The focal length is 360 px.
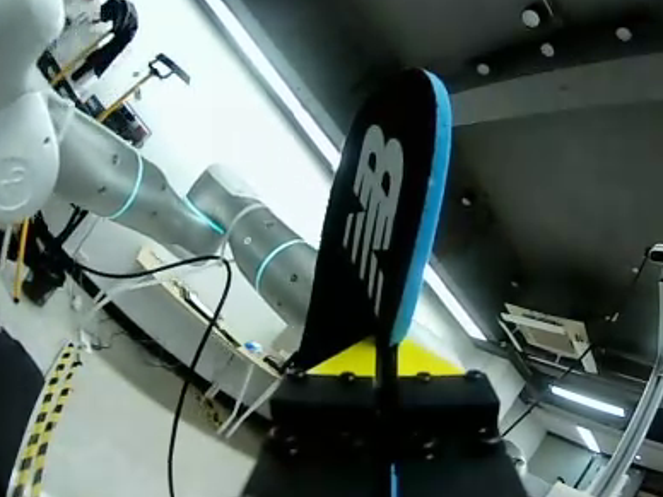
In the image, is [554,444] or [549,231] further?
[554,444]

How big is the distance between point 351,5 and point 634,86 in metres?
2.392

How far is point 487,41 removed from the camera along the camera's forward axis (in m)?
1.974

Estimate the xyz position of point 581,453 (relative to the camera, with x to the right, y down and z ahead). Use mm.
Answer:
(4554, 4254, 4899)

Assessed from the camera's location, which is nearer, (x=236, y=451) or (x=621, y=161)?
(x=621, y=161)

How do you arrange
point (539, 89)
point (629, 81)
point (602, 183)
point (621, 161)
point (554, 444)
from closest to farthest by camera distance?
point (629, 81) < point (539, 89) < point (621, 161) < point (602, 183) < point (554, 444)

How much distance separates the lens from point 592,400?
3427mm

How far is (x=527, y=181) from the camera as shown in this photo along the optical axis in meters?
2.775

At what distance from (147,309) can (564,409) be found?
6.057 m

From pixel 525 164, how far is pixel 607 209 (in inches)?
32.09

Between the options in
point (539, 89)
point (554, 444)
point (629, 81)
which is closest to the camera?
point (629, 81)

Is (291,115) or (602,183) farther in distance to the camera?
(291,115)

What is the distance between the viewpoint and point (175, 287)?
2.615m

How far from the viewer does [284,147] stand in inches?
127.00

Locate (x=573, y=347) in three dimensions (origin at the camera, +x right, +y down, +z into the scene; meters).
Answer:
(2.437, 1.123, 3.028)

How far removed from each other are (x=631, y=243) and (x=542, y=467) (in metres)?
5.630

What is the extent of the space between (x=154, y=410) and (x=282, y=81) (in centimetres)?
272.5

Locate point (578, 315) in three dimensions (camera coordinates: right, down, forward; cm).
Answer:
(285.8, 88.8, 348.6)

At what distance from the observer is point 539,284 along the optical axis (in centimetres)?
373.3

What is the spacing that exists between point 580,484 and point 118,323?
25.497ft

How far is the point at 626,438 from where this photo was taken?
1.340ft

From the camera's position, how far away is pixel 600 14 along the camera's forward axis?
1.221 metres

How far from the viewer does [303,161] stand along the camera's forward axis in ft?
10.885
